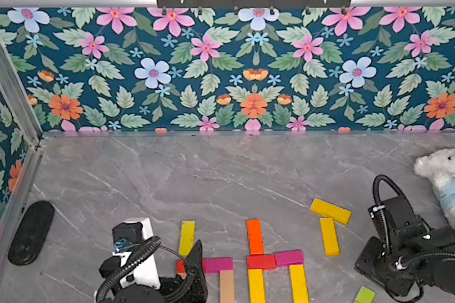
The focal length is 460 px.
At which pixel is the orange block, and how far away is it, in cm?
(255, 232), 102.1 cm
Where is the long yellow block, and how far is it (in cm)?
(188, 231), 102.6 cm
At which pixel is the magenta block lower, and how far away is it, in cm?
(288, 258), 98.2 cm
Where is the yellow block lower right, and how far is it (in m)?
(257, 282), 0.942 m
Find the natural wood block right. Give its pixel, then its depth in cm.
(228, 278), 95.4 cm
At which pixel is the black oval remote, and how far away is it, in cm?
(32, 234), 99.7 cm
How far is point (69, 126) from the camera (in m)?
1.246
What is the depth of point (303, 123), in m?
1.242
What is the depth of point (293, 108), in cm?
120.3
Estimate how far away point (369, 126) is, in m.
1.249
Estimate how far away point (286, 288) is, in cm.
95.0
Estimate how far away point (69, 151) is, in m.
1.202
